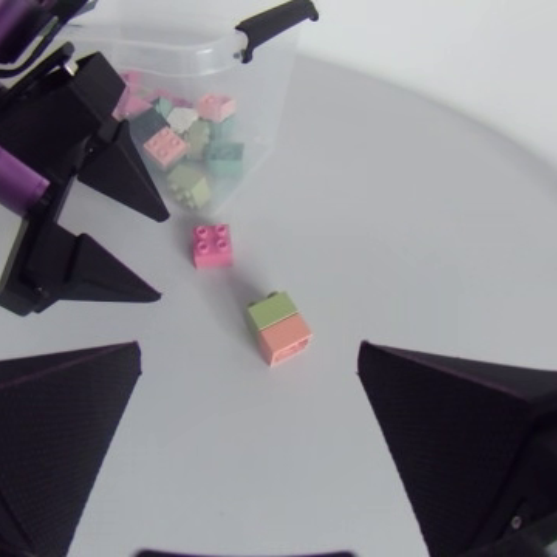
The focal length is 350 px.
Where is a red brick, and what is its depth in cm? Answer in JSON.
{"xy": [211, 245], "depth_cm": 28.9}
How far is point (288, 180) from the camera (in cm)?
36.0
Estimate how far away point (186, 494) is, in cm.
19.9
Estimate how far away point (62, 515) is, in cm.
5.1
